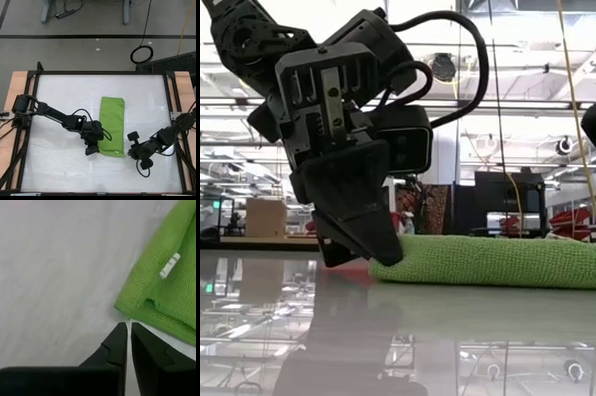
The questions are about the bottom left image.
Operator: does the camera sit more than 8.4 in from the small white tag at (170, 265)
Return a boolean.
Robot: false
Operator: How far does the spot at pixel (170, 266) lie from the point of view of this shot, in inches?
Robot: 5.6 in
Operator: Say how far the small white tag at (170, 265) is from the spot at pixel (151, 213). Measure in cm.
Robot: 7.2 cm
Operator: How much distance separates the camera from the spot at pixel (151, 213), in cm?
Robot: 18.0 cm
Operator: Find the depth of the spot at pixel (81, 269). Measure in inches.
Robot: 6.3 in
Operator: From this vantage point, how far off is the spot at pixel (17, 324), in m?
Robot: 0.144 m
